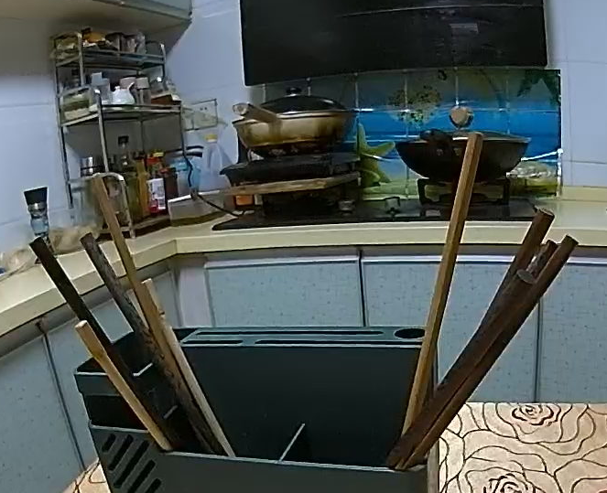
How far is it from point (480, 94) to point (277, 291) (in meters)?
0.827

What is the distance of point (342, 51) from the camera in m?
1.522

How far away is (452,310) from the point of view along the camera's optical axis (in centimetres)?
110.7

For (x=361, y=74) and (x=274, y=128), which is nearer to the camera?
(x=274, y=128)

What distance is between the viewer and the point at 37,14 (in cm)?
128.0

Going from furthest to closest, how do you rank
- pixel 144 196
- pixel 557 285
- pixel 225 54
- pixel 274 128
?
pixel 225 54 → pixel 144 196 → pixel 274 128 → pixel 557 285

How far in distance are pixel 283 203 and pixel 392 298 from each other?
1.583 feet

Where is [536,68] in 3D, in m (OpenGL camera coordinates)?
(0.632, 0.538, -1.455)

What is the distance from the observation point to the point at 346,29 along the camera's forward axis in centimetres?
150.4

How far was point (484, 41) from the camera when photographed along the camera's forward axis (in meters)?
1.397

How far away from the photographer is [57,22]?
54.60 inches

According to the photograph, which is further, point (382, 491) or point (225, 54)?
point (225, 54)

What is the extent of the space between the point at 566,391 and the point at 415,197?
65.4cm

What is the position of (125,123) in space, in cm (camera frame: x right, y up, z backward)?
(-51.6, 37.9, -157.5)

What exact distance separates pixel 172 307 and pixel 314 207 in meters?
0.423

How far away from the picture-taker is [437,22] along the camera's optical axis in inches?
56.10

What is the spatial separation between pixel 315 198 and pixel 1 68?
887 millimetres

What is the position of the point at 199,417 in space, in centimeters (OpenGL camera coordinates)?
(-6.3, -9.9, -32.1)

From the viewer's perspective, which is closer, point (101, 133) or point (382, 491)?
point (382, 491)

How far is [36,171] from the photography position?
4.473ft

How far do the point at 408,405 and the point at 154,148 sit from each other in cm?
152.2

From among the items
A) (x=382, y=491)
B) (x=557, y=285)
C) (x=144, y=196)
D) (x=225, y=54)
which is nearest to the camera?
(x=382, y=491)

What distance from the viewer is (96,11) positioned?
140.5 cm
